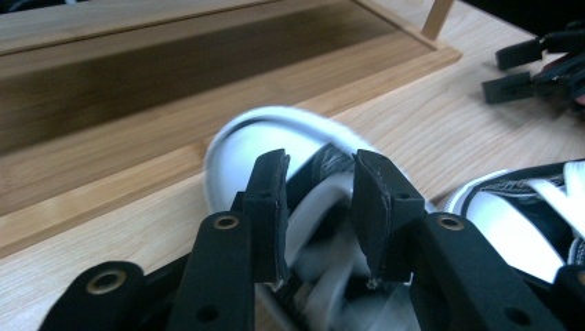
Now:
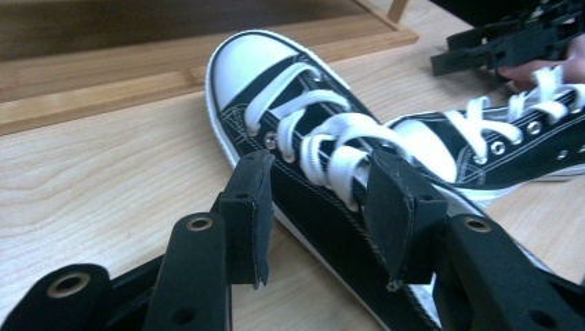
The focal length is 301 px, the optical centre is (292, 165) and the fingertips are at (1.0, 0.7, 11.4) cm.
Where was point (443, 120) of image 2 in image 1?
[533, 196]
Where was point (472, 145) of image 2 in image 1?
[583, 236]
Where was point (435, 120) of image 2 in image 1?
[521, 196]
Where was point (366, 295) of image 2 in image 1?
out of view
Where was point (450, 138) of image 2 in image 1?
[549, 225]
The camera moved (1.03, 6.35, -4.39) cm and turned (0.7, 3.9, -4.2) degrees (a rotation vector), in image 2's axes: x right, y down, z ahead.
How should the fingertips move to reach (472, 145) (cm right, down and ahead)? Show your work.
Match in image 1: (583, 236)
Lens distortion: small
Without the rotation = (583, 236) rotated by (-0.7, -3.9, 4.2) degrees = (541, 255)
Parallax in y = 255 - 145 = 110 px
Pixels from centre = 255 - 165 = 90 px
Depth = (focal length * move down - pixels from centre * move ahead) / parallax = (301 * 6.35 - 90 * (-4.39)) / 110 = (1911.35 - (-395.1)) / 110 = 2306.45 / 110 = 21.0 cm
Right of the camera = (x - centre x) * depth / focal length = (472 - 292) * 21.0 / 301 = 12.6 cm
Down from the camera = (y - centre y) * depth / focal length = (145 - 165) * 21.0 / 301 = -1.4 cm
From the fingertips = (right, down, depth) - fingertips = (12.6, -1.4, 21.0) - (1.0, 0.7, 11.4) = (11.6, -2.1, 9.6) cm
Between the fingers? no
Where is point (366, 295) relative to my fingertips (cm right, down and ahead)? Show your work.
Match in image 1: out of view, so can't triangulate
Depth ≈ 14.7 cm
Right of the camera = (x - centre x) * depth / focal length = (366 - 292) * 14.7 / 301 = 3.6 cm
Down from the camera = (y - centre y) * depth / focal length = (295 - 165) * 14.7 / 301 = 6.3 cm
From the fingertips = (right, down, depth) - fingertips = (3.6, 6.3, 14.7) - (1.0, 0.7, 11.4) = (2.6, 5.6, 3.3) cm
Between the fingers? no
